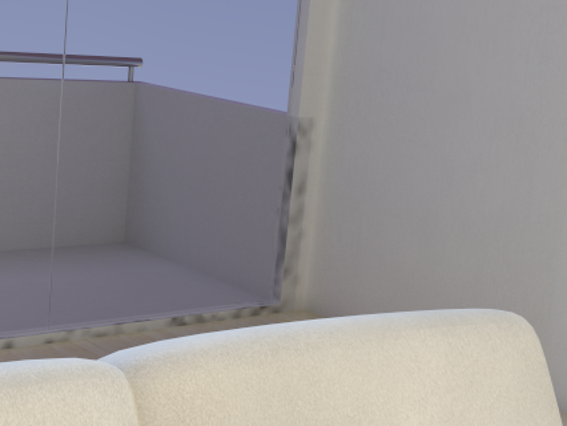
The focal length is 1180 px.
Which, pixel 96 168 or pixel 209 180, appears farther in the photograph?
pixel 209 180

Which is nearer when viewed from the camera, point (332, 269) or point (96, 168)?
point (96, 168)

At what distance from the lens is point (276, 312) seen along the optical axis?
464cm

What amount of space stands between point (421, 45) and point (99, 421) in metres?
3.23

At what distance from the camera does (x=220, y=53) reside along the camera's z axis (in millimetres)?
4249

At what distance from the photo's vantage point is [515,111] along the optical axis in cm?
389

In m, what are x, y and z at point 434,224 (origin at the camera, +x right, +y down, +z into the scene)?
(0.54, 0.04, 4.18)

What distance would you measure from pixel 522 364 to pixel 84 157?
2.65 m

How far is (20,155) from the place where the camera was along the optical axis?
3808 mm

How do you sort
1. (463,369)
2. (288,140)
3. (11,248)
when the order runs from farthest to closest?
(288,140)
(11,248)
(463,369)

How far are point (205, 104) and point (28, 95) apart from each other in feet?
2.33

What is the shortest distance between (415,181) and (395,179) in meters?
0.10

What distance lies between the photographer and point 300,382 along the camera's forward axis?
4.20 ft

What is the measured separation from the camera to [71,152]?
3928mm

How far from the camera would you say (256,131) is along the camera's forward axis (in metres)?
4.43

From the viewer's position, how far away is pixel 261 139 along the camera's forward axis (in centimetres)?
445

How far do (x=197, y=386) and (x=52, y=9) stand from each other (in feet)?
9.10

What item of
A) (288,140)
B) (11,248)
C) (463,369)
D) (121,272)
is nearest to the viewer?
(463,369)

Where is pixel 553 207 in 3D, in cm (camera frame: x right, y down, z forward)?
(87, -2, 379)

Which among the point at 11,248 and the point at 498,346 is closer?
the point at 498,346

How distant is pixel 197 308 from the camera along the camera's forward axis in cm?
442

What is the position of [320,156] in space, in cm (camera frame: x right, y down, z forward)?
(14, -22, 462)

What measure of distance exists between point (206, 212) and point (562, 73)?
54.6 inches
